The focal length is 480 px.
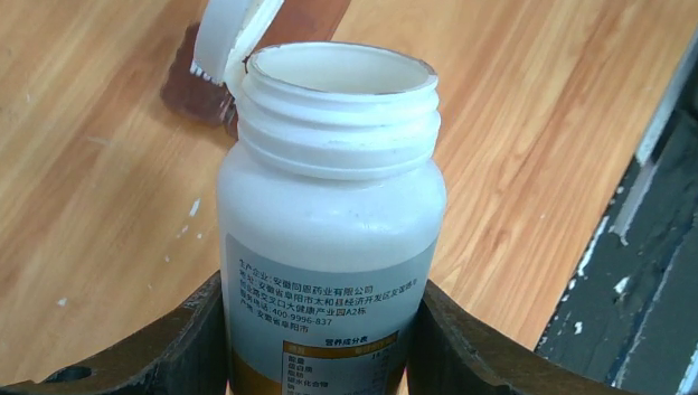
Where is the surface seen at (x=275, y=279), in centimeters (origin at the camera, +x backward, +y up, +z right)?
(-9.0, -1.5, -1.4)

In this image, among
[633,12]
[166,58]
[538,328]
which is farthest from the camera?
[633,12]

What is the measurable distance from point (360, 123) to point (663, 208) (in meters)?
0.327

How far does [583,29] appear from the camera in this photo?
312mm

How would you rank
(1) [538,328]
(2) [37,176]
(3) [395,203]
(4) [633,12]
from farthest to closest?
(4) [633,12], (1) [538,328], (2) [37,176], (3) [395,203]

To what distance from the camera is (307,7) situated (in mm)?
207

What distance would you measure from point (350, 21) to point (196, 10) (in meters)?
0.078

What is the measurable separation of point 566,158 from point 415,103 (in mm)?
252

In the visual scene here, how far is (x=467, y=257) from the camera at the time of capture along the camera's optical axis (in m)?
0.277

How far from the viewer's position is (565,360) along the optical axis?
0.984ft

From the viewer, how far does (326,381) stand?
102 mm

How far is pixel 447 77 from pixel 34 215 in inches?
8.57

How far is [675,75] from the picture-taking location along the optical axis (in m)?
0.340

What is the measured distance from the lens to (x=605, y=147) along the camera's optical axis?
1.038ft

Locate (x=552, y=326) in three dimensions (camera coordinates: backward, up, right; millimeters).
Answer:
(-297, -79, 124)

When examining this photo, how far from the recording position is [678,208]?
335 mm

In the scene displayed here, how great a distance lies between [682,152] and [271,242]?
35.1 centimetres

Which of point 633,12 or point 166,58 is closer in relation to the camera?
point 166,58

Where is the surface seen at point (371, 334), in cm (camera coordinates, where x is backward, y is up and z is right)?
(-9.8, -2.8, 0.5)

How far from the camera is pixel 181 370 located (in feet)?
0.264

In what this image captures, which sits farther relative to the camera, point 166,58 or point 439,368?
point 166,58

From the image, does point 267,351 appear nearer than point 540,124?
Yes

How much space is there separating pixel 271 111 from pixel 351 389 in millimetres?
63
